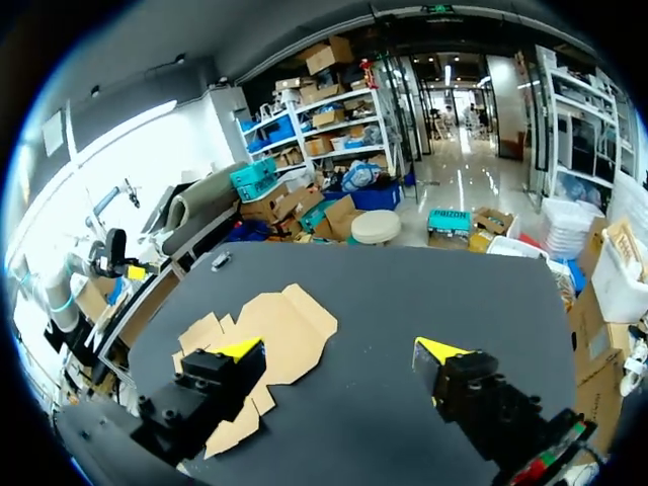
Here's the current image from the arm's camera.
### Determine whether the box at (268, 325) or the stand at (219, 260) is closer to the camera.
The box

### Farther one, the spot at (495, 325) or the spot at (250, 132)?
The spot at (250, 132)

### How far are the box at (268, 325) and the stand at (219, 260) from each other?
0.438 meters

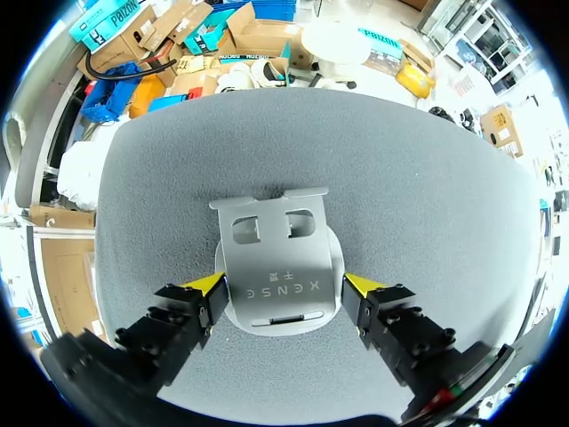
### Determine whether the metal phone stand at (277, 249) or the spot at (285, 108) is closer to the camera.
The metal phone stand at (277, 249)

### How far are the spot at (349, 243) and the metal phone stand at (277, 249) from each other?
0.050 meters

